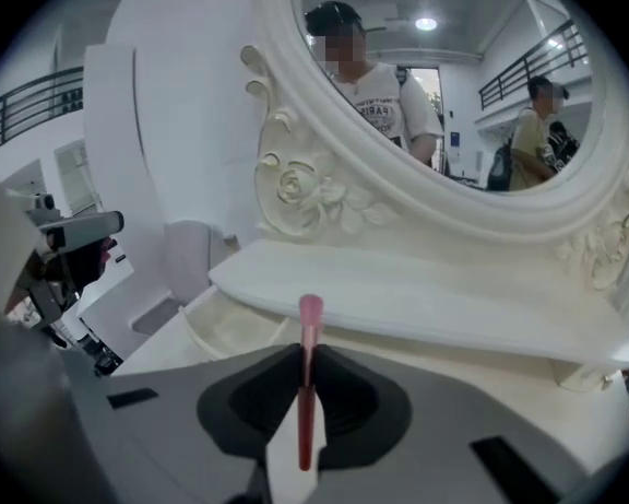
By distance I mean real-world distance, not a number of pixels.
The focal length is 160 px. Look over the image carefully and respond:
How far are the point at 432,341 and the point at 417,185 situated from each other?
0.15 m

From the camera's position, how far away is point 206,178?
36.6cm

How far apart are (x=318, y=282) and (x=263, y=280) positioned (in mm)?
71

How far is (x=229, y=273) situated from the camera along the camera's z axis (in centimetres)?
22.4

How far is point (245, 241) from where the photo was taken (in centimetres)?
39.3

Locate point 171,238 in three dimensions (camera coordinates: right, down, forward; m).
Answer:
(-0.594, -0.064, 0.559)

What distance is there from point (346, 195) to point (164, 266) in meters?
0.89

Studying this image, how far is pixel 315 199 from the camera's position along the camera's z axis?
0.726ft

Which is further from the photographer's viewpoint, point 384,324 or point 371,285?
point 371,285

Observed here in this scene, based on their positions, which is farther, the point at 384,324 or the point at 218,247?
the point at 218,247

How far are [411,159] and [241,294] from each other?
24.3cm

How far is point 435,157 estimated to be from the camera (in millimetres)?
155

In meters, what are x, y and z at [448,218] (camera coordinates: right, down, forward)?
(0.148, -0.039, 0.153)

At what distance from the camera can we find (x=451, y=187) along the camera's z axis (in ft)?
0.46

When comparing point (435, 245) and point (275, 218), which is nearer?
point (435, 245)

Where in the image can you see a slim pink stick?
(305, 420)

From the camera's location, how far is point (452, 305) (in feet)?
0.42

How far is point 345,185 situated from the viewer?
0.669 ft
